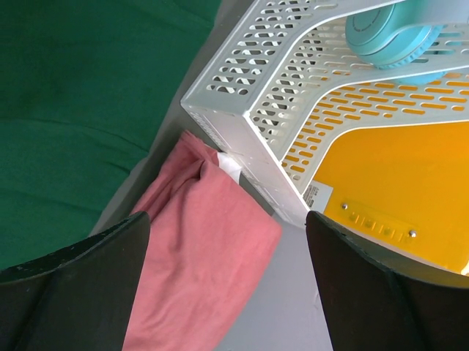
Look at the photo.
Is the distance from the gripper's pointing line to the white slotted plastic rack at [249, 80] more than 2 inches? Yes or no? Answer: No
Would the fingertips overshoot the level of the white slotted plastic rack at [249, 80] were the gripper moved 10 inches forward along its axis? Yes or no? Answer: Yes
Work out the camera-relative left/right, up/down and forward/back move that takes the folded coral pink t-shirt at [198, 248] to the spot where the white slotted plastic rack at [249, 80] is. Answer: Right: 2.0 inches, then up: 6.4 inches, then back: 1.2 inches
